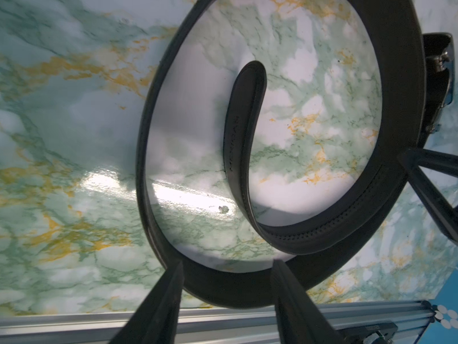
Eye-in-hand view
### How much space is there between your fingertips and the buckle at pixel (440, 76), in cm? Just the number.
23.5

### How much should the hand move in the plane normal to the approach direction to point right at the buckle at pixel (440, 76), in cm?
right by 18.9, then up by 7.5

